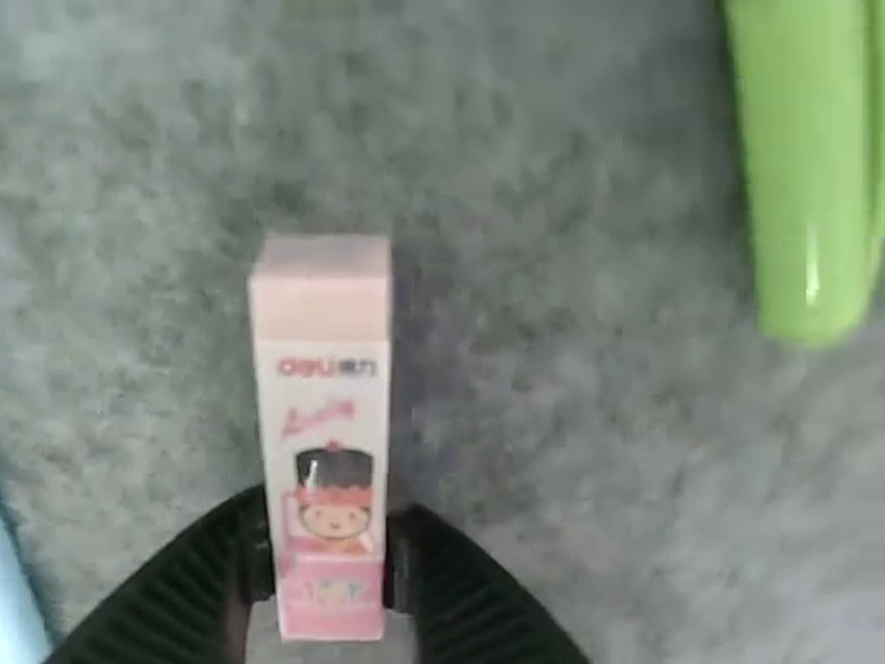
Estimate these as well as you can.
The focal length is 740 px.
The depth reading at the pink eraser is 94 mm.
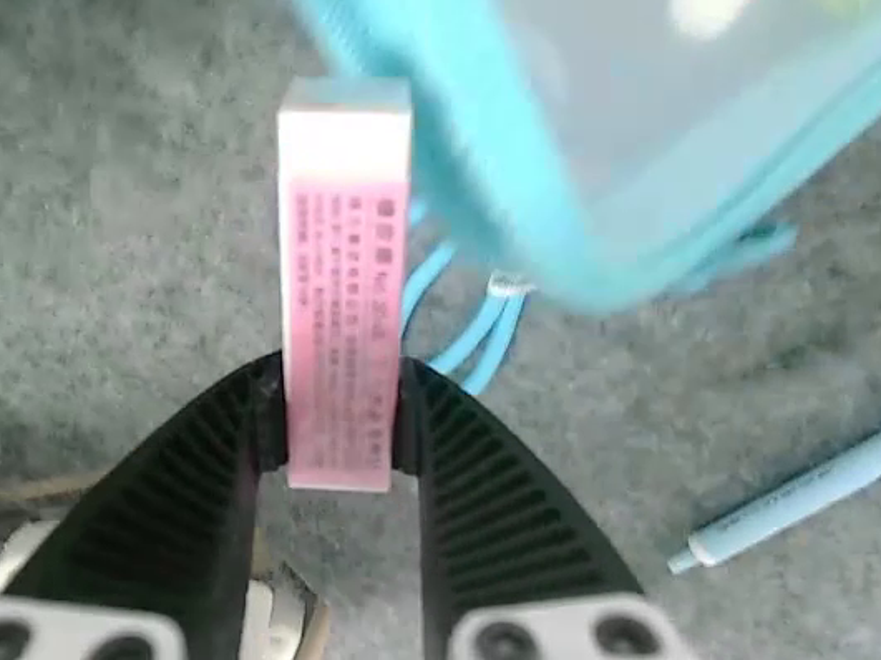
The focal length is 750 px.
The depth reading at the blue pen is 227 mm.
